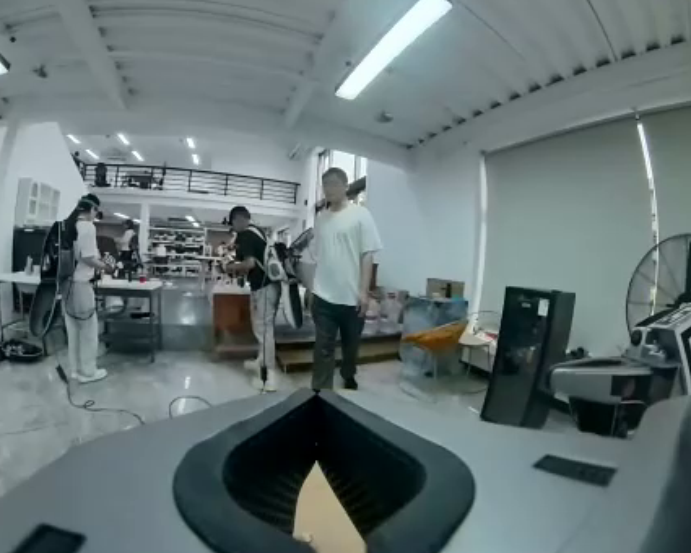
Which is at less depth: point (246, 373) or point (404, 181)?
That's point (246, 373).
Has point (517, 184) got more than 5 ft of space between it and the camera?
yes
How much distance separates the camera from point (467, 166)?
The depth is 8.8 ft.
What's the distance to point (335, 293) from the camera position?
The depth is 5.6 ft.
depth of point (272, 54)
Approximately 5.1 ft.
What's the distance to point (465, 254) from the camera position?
Approximately 9.2 ft.
